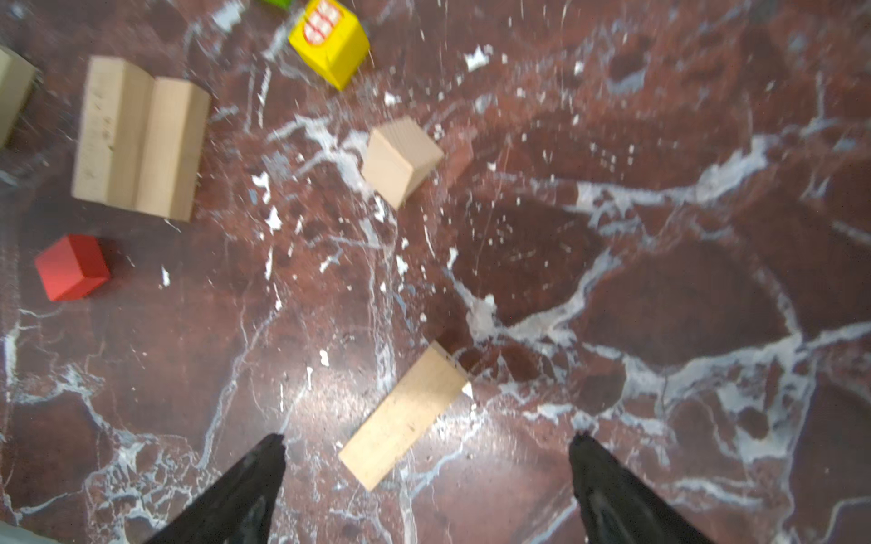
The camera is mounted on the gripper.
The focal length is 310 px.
If the photo were cut vertically halfway between the yellow cube at (x=328, y=36) and the red cube at (x=70, y=265), would the yellow cube at (x=328, y=36) be on the left or right piece?
A. left
B. right
B
Moving the center of a region of interest from the red cube at (x=70, y=265) over to the plain plank at (x=433, y=380), is the horizontal move to the left or right?
A. right
B. left
A
Relative to the yellow cube at (x=328, y=36), is a leftward gripper move in the camera view a move toward or away from it?
A. away from
B. toward
B
If the image is covered over from the top downward, is the yellow cube at (x=328, y=36) hidden before the red cube at (x=70, y=265)?
A. yes
B. no
A
